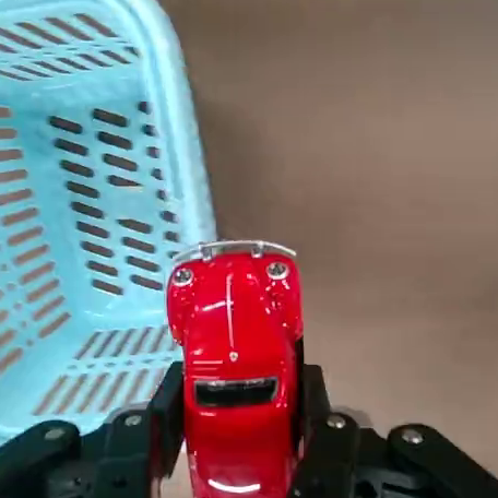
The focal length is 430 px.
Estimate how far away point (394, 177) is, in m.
0.416
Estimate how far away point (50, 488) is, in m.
0.096
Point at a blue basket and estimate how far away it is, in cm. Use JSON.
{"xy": [63, 187], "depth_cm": 43.9}
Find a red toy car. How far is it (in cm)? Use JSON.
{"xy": [233, 298], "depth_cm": 13.4}
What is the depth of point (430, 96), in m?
0.394
